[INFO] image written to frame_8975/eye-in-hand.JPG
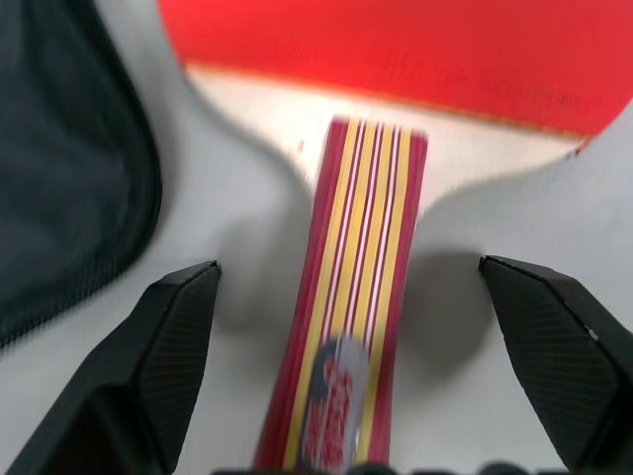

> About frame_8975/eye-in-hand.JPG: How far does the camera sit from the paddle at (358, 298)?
3.3 inches
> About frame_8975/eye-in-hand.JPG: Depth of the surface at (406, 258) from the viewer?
3.5 inches
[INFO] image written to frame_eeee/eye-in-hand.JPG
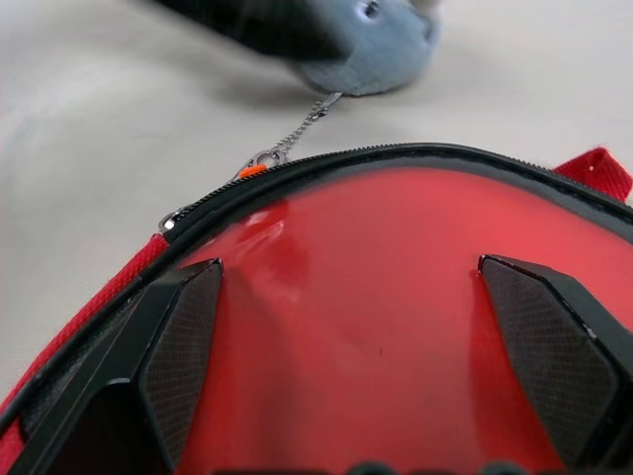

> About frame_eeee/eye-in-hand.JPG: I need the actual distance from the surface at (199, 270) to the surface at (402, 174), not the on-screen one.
2.8 inches
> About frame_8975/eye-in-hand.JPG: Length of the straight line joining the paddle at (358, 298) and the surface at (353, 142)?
1.5 inches
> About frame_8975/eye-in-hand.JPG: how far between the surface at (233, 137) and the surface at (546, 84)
3.3 inches
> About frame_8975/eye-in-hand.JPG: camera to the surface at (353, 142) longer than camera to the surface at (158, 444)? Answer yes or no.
Yes
